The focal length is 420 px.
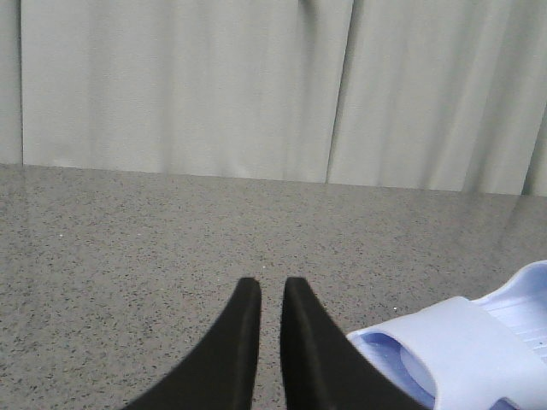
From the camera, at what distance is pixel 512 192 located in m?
0.79

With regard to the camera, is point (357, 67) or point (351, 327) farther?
point (357, 67)

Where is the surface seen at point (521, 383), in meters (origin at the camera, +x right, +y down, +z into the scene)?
(0.148, 0.117, 0.253)

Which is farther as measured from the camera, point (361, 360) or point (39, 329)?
point (39, 329)

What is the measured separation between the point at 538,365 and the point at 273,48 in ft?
1.57

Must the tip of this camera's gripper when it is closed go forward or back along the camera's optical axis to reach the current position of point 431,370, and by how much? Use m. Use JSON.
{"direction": "forward", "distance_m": 0.133}

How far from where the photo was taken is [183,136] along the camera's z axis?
2.078ft

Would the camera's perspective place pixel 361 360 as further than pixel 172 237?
No

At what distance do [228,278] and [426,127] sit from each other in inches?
18.77

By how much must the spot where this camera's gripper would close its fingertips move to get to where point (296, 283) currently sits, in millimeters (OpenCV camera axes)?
(6, -8, -8)

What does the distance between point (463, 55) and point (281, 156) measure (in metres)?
0.33

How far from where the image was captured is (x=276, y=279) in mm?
404

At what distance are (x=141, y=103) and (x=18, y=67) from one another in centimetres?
15.0

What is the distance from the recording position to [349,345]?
0.266 ft

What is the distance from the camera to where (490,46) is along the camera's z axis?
2.167ft

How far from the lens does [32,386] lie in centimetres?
25.9

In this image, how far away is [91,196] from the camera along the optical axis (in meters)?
0.51

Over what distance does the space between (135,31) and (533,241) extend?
605mm

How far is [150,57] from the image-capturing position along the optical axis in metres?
0.56

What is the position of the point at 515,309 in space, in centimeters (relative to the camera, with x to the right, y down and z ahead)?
(19.1, 9.6, 33.6)

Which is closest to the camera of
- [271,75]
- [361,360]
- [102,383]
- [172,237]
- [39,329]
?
[361,360]

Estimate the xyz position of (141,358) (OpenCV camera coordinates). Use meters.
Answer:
(-0.091, 0.117, 0.292)

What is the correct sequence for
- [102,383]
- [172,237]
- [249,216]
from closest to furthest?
1. [102,383]
2. [172,237]
3. [249,216]

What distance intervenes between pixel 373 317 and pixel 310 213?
209 mm

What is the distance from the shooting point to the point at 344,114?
652mm

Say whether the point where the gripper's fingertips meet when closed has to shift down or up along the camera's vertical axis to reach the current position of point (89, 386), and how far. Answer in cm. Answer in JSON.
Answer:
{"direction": "down", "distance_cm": 9.1}

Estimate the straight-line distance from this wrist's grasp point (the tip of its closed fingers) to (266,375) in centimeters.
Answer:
20.3
